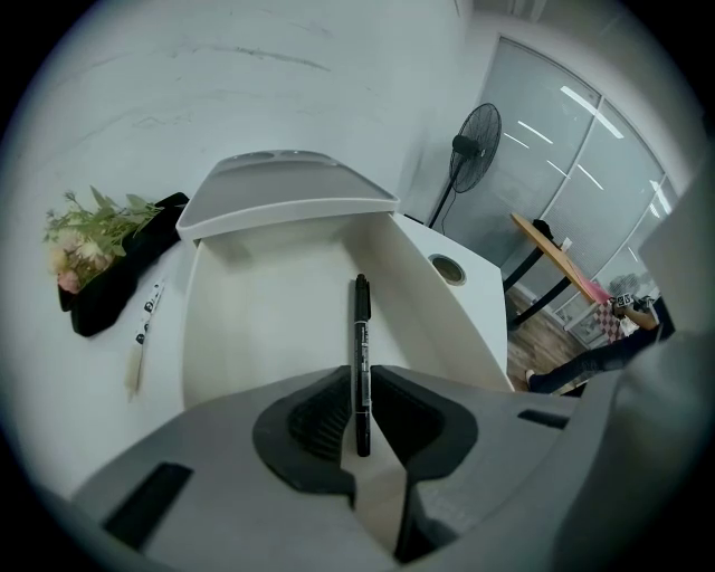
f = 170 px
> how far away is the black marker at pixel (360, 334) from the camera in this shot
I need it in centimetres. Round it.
13 cm
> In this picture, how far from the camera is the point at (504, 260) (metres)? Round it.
1.67 m
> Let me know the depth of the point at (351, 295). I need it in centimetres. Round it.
16 cm
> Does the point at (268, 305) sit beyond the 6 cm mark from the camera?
yes
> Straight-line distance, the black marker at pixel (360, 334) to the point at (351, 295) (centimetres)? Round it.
4 cm
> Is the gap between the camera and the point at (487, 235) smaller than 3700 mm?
yes
